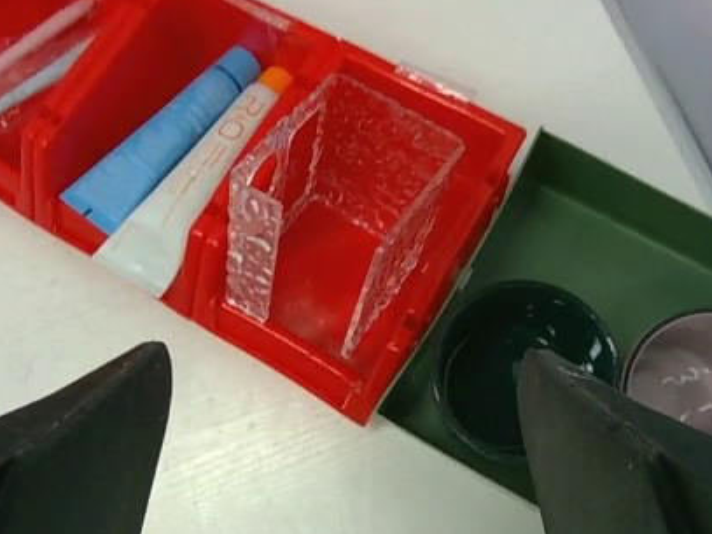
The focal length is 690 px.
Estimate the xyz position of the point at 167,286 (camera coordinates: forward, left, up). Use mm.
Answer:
(392, 108, -11)

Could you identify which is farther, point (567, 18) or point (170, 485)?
point (567, 18)

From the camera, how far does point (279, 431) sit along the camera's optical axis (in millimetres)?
415

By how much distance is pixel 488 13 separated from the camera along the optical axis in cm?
48.8

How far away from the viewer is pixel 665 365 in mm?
399

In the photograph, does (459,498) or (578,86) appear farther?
(578,86)

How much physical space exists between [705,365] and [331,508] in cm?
23.0

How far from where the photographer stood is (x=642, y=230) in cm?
42.7

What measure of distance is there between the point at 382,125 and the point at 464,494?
216 millimetres

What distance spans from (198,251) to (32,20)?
0.244m

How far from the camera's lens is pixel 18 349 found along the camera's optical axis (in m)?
0.441

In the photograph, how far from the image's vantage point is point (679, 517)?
0.075 m

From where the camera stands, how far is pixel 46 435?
9.1 centimetres

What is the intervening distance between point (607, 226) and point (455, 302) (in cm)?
11.0

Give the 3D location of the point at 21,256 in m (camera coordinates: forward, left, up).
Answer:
(0.459, 0.224, 0.007)

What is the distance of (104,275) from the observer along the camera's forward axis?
451mm

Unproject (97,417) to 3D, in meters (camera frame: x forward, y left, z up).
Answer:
(0.104, 0.039, -0.023)

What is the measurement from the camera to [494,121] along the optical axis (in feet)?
1.235

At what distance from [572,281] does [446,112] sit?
0.133m

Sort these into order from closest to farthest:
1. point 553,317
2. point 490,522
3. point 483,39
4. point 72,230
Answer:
point 553,317
point 490,522
point 72,230
point 483,39

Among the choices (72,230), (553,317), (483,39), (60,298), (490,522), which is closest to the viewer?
(553,317)

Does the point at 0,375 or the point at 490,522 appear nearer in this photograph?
the point at 490,522

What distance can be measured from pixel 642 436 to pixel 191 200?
1.148ft
